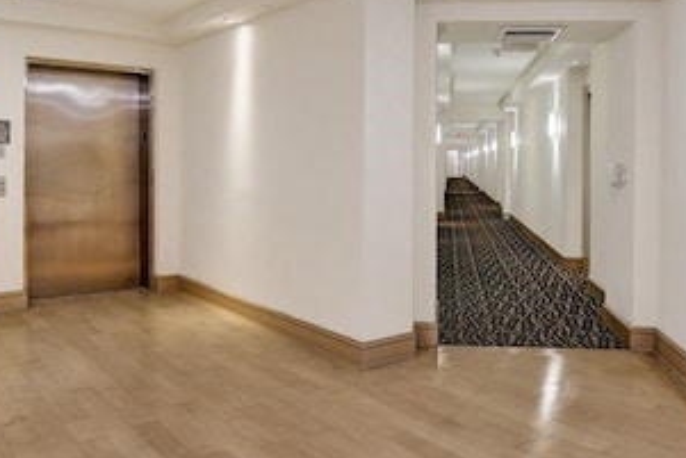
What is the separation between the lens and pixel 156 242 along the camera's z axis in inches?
282

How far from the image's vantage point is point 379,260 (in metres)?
4.53

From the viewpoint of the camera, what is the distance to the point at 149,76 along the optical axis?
7037 millimetres

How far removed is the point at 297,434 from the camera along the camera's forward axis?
3.44 m

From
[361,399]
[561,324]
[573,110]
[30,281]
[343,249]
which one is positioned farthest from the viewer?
[573,110]

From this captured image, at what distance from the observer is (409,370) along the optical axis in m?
4.43

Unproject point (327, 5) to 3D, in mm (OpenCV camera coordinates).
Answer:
(-104, -1748, 4686)

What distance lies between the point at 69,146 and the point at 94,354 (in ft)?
8.89

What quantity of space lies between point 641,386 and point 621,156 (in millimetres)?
1918

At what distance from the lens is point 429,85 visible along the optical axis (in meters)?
4.76

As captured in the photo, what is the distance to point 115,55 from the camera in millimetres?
6679

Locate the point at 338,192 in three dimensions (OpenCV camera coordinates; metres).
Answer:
(-0.01, -0.29, 4.68)

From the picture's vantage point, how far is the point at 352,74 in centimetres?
448

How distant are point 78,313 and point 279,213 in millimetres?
2309

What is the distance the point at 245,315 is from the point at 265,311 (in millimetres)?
401

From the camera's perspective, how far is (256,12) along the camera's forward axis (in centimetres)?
535

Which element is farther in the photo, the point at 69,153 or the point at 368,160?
the point at 69,153

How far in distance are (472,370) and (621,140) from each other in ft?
7.52

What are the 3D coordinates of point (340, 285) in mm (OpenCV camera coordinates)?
(11, 415, 4727)

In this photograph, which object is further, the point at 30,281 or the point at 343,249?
the point at 30,281

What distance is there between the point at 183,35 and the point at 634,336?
5.15 metres

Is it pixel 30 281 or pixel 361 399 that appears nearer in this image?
pixel 361 399

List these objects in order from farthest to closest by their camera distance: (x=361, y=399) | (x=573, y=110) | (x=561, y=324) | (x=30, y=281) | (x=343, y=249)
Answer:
(x=573, y=110) > (x=30, y=281) > (x=561, y=324) > (x=343, y=249) > (x=361, y=399)
